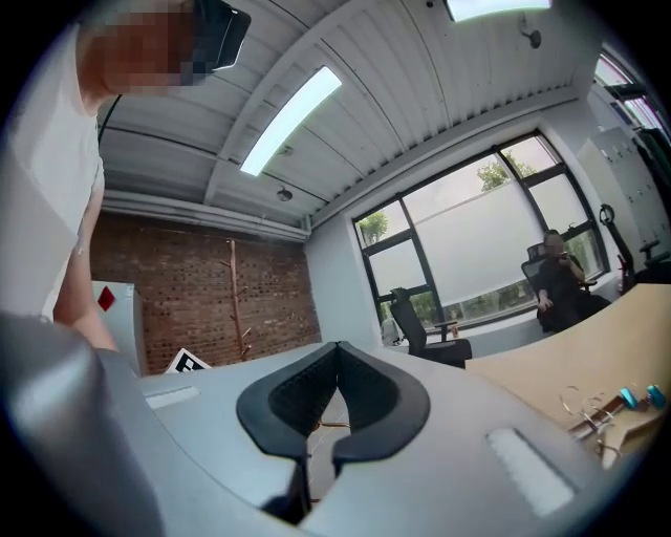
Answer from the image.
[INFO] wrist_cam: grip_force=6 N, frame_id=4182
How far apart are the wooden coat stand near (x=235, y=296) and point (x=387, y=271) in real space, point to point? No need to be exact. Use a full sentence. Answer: The real-world distance between the wooden coat stand near (x=235, y=296) and point (x=387, y=271) is approximately 7 feet.
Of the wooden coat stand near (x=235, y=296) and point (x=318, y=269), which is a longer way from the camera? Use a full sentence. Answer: Comparing the wooden coat stand near (x=235, y=296) with point (x=318, y=269), the object at greater depth is point (x=318, y=269).
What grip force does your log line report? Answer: The log line reports a grip force of 6 N.
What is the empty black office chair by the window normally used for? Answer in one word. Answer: Sitting
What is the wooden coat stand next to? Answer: The wooden coat stand is next to the brick wall.
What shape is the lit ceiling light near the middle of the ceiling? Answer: A long rectangle
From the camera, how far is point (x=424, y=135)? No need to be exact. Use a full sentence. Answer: In camera coordinates, point (x=424, y=135) has a depth of 5 feet.
